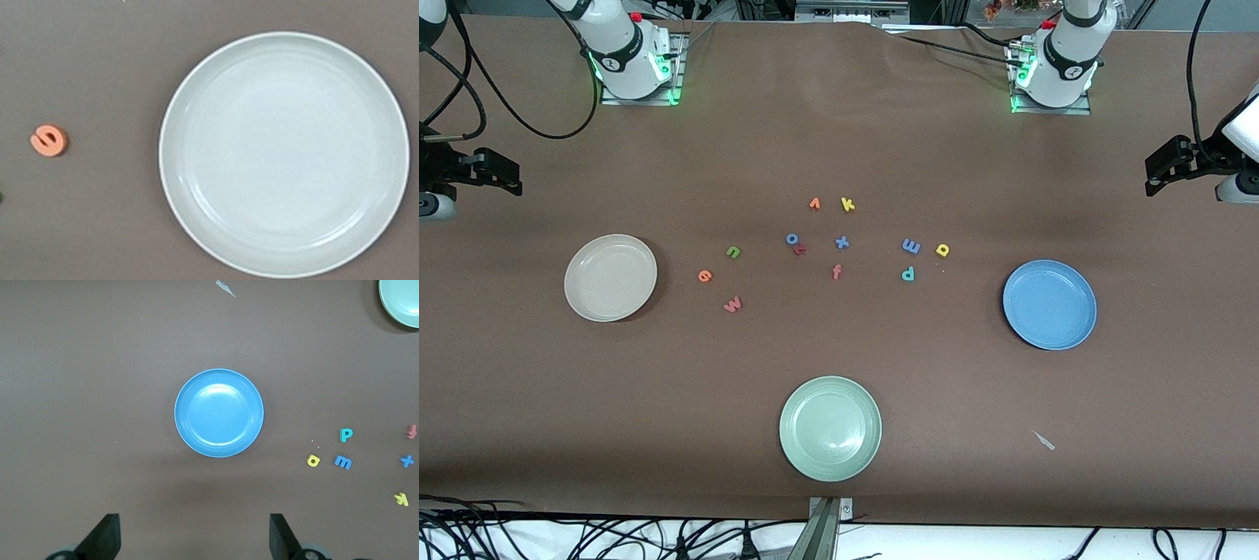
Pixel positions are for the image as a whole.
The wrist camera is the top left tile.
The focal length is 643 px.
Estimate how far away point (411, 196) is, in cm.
54.1
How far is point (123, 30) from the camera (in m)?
0.510
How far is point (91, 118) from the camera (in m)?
0.528
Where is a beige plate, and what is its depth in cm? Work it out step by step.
Location: (285, 156)
Edge pixels: (158, 155), (409, 155)
Apparent size = 409 − 158 = 251 px
Actual size ≈ 20.0 cm
Distance = focal length × actual size / apparent size = 643 × 20.0 / 251 = 51.2 cm
